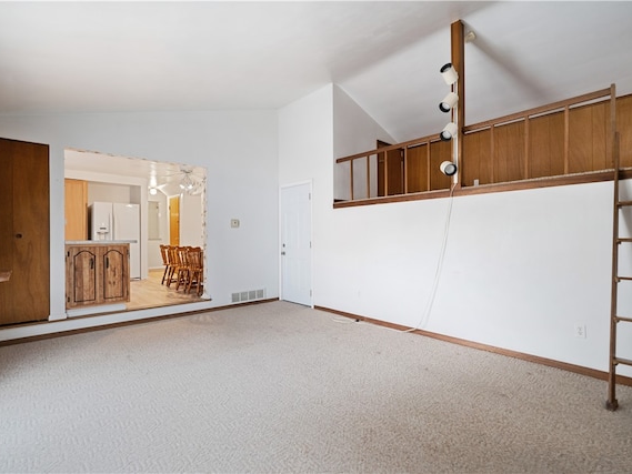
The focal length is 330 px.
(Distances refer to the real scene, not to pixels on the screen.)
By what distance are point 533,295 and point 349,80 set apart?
3.91 m

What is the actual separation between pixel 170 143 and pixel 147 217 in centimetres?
485

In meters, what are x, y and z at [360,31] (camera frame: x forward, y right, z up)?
(3.65, 0.50, 2.30)

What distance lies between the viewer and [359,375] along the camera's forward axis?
2.85m

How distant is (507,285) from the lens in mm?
3328

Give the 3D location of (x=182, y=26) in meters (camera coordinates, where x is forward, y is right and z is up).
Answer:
(2.78, -1.11, 1.77)

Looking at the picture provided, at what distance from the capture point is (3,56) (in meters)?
2.52

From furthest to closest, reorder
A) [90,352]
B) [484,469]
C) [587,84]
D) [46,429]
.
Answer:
[587,84] > [90,352] > [46,429] > [484,469]

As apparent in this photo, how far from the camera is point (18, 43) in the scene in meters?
2.42

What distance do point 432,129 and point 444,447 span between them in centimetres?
560

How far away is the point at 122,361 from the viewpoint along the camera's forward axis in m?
3.27

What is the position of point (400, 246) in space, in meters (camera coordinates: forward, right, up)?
(4.31, 1.12, -0.13)

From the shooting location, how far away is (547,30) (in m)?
3.71

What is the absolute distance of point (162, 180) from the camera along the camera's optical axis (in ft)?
29.6

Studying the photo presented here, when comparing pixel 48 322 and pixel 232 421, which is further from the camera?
pixel 48 322

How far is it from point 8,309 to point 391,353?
4376 millimetres

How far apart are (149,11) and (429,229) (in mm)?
3426

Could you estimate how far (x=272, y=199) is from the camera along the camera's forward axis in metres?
6.12

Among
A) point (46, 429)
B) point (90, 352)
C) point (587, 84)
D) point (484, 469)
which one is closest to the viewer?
point (484, 469)

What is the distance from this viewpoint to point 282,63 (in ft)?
13.3

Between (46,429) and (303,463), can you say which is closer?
(303,463)

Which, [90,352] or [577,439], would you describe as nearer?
[577,439]

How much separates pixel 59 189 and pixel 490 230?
5.15 m
